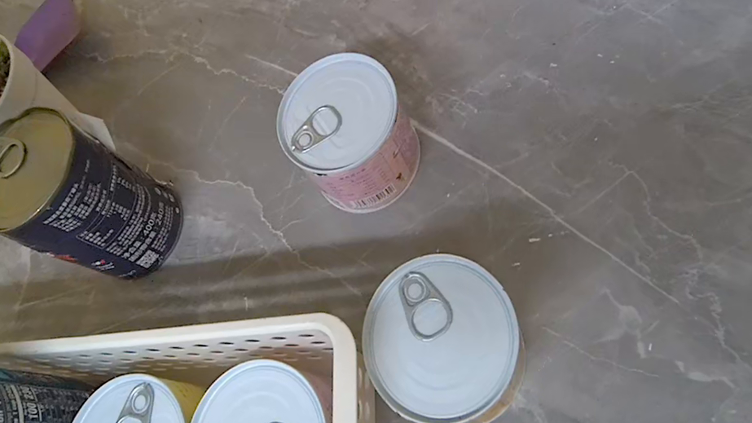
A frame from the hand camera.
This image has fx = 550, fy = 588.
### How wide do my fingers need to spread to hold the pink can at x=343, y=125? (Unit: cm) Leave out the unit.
7.0

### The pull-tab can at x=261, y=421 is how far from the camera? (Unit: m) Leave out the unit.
0.272

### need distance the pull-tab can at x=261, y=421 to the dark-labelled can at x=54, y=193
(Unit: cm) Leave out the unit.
16.5

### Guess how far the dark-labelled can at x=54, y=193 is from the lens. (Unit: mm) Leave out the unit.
306

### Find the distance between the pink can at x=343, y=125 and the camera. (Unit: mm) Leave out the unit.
324

